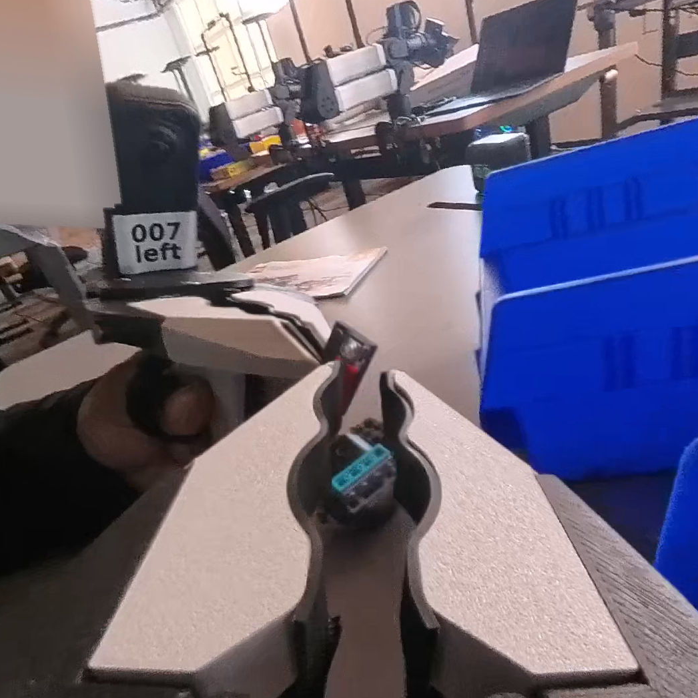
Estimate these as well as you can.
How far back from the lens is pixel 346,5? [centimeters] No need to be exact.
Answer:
Roughly 478cm.
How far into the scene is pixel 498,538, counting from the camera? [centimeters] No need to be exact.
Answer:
Somewhere near 8cm.
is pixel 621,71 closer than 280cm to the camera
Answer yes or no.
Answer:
No.
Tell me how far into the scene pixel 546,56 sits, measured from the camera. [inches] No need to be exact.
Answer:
Its depth is about 59in.
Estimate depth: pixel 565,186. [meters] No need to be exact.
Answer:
Estimated at 0.37m.
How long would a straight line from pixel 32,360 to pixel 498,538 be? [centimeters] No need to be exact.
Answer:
It comes to 73cm.
